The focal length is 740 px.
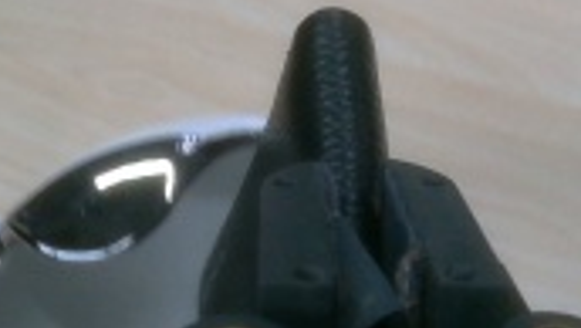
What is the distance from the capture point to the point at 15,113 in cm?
38.5

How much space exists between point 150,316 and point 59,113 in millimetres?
146

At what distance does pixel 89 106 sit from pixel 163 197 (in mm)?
102

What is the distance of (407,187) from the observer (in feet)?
0.34

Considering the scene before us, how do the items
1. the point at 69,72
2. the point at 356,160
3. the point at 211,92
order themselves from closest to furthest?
the point at 356,160 → the point at 211,92 → the point at 69,72

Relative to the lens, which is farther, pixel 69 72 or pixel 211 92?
pixel 69 72

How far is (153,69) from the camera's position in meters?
0.36

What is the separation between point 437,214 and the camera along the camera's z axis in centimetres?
9.3

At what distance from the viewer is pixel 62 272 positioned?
0.953 feet

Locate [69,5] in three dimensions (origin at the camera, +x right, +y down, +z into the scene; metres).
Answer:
(-0.126, -0.090, 0.416)

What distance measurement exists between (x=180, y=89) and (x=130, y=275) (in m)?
0.10

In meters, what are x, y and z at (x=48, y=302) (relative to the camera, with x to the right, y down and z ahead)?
(-0.095, 0.055, 0.287)

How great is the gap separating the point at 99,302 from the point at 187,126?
95 mm

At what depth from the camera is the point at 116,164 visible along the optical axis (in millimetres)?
300

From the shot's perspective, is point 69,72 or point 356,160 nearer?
point 356,160

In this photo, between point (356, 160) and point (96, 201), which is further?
point (96, 201)

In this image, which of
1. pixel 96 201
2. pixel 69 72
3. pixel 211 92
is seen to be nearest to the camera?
pixel 96 201

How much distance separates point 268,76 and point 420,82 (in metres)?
0.07

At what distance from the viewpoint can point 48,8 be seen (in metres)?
0.42

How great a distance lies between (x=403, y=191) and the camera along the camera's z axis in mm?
102

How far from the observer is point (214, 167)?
288mm

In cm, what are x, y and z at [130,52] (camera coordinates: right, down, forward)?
(-8.3, -5.7, 37.8)

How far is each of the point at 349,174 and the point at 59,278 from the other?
0.663 feet
